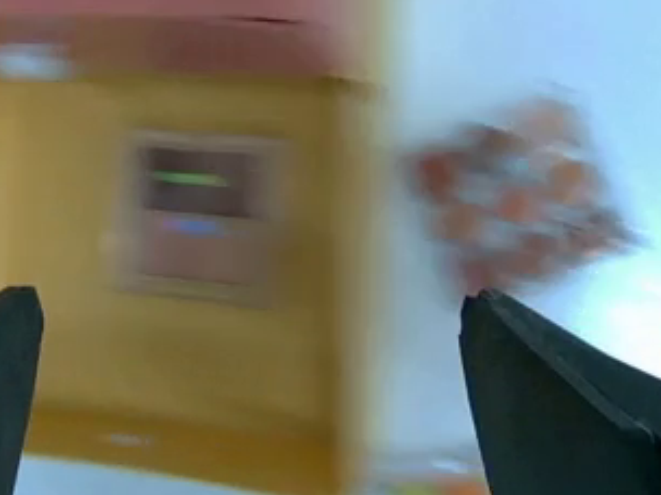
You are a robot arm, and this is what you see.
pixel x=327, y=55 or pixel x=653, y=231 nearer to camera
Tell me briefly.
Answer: Measured from the camera, the closer of pixel x=327, y=55 and pixel x=653, y=231 is pixel x=327, y=55.
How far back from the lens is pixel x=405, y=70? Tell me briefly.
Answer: Looking through the camera, pixel x=405, y=70 is about 33.2 centimetres away.
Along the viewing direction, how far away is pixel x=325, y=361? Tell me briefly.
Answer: Along the camera's viewing axis, pixel x=325, y=361 is 33.9 centimetres out.
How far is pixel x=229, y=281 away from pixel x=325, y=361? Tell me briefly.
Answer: From pixel x=229, y=281 to pixel x=325, y=361 it is 5.0 centimetres.
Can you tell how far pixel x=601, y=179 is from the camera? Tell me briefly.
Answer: Measured from the camera, pixel x=601, y=179 is 31.6 centimetres away.
